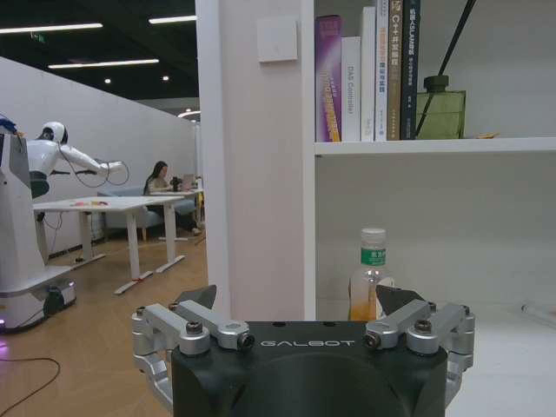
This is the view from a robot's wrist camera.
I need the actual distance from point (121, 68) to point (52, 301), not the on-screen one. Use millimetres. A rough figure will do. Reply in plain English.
Approximately 5536 mm.
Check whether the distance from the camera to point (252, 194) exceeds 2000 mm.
no
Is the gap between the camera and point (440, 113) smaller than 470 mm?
no
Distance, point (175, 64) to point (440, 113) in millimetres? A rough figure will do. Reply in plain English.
I'd say 6736 mm.
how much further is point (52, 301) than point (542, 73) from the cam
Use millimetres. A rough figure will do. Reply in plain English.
About 1781 mm.
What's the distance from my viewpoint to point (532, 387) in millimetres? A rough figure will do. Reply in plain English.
That's 457 mm.
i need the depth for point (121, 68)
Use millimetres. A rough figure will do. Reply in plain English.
6548 mm from the camera.
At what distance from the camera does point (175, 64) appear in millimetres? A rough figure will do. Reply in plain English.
Point (175, 64) sits about 6386 mm away.
